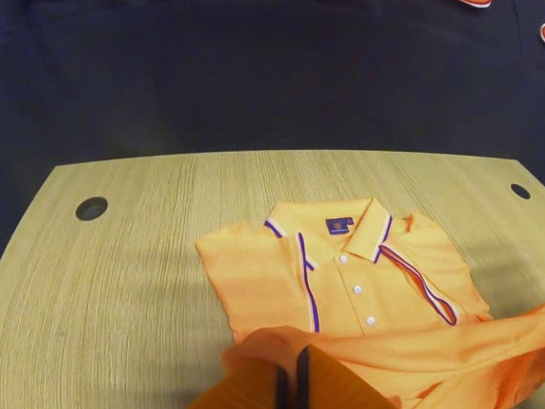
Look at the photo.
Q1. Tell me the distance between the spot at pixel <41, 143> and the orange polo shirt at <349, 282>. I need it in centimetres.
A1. Around 60.8 cm, point to point.

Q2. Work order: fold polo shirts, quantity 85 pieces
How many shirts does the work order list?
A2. 85 pieces

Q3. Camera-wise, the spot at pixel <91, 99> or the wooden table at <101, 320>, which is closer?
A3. The wooden table at <101, 320> is the nearer one.

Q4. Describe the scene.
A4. An orange polo shirt with striped trim lies partly folded on a light wood-grain table. The gripper is at the bottom of the view, and part of the fabric is bunched up near it. The area behind the table is dark.

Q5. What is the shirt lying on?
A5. The shirt is lying on a table with a light wood-grain top.

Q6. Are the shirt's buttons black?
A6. No, the buttons on the shirt are white.

